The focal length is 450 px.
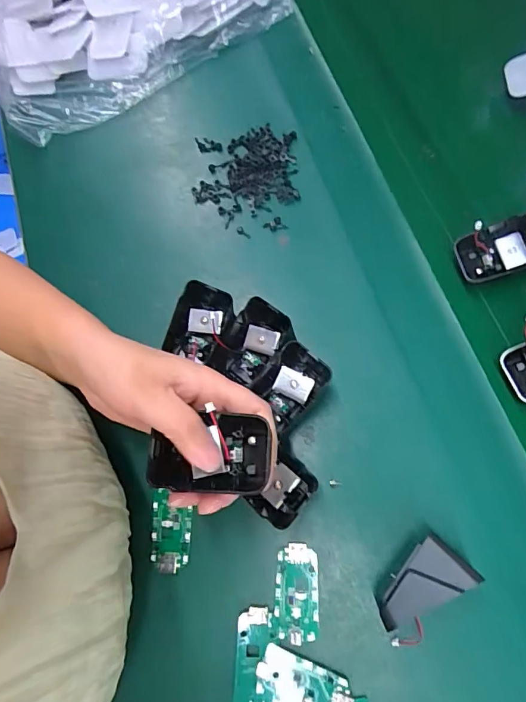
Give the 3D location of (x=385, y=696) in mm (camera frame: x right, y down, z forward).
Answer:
(81, 230, 295)

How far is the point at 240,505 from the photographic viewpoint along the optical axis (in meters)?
0.34

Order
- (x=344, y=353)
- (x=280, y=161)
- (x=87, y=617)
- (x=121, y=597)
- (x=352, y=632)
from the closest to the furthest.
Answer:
(x=87, y=617) < (x=121, y=597) < (x=352, y=632) < (x=344, y=353) < (x=280, y=161)

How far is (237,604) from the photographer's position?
0.32m

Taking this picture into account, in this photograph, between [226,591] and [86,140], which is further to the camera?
[86,140]

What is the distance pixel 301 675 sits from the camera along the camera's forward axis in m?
0.30

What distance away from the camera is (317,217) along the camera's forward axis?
410 mm

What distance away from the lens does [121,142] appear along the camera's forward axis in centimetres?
45.8

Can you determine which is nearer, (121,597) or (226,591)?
(121,597)

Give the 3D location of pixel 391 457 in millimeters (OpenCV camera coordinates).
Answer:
(101, 84, 351)

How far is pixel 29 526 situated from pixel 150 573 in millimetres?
152

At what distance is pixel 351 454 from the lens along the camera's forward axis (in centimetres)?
35.4

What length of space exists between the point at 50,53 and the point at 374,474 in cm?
54.0

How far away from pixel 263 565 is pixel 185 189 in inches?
13.38

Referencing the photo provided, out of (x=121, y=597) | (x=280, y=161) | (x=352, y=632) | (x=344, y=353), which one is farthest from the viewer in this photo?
(x=280, y=161)

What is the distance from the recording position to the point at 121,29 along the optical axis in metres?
0.48

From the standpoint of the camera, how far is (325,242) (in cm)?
40.0

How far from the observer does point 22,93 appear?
0.48 m

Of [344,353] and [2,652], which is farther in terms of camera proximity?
[344,353]

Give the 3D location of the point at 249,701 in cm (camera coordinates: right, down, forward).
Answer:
(-0.9, 23.8, 29.8)

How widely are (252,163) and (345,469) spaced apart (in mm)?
294

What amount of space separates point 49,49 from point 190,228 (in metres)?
0.28

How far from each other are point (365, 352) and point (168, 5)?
407mm
